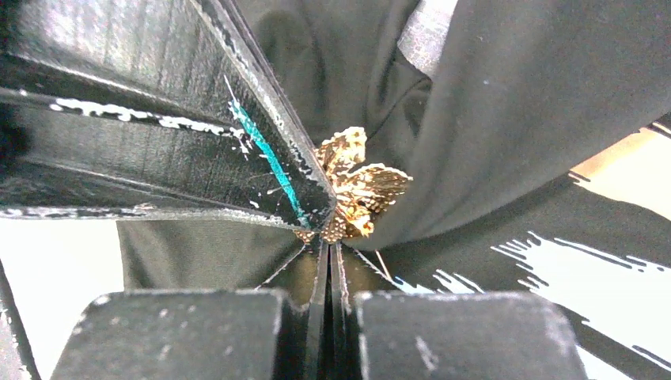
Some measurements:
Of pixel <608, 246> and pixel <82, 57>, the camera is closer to pixel <82, 57>.
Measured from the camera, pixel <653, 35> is 0.147 m away.
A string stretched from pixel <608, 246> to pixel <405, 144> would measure 0.092 m.
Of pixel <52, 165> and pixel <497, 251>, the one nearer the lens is pixel <52, 165>.
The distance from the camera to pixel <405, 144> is 0.160 m.
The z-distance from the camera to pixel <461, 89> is 0.155 m.
